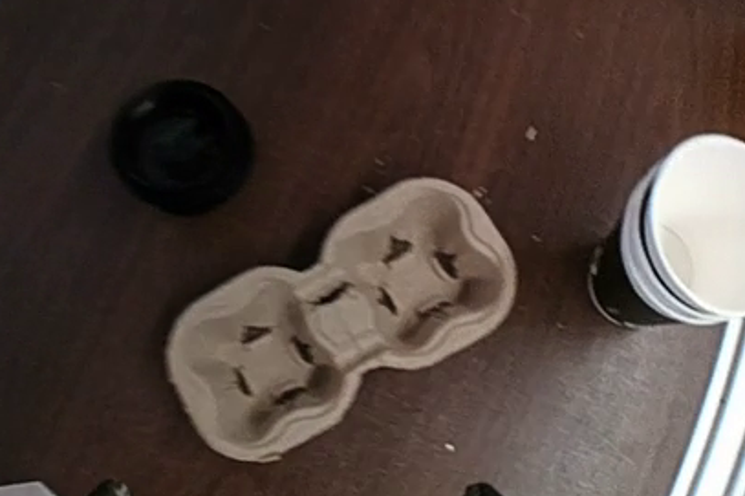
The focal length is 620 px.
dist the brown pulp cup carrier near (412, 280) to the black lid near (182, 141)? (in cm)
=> 18.3 cm
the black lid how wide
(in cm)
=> 9.7 cm
